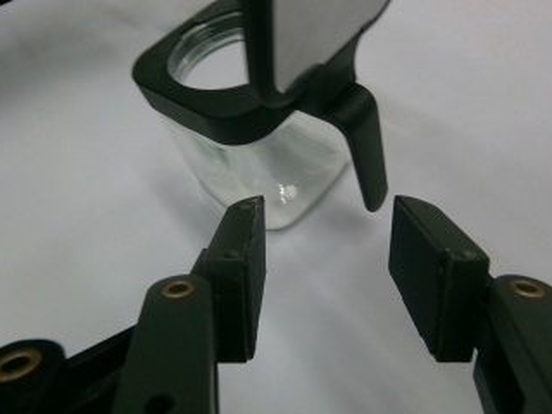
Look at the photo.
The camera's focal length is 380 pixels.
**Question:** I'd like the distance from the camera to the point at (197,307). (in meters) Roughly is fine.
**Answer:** Estimated at 0.06 m.

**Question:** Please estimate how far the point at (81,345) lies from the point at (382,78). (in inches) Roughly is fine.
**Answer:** roughly 9 in

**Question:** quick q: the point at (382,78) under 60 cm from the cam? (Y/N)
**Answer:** Y

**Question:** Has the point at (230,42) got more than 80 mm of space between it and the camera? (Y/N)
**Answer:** Y

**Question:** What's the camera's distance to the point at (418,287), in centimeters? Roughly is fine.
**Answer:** The depth is 9 cm.

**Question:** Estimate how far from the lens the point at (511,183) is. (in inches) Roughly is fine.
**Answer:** That's 7 in.

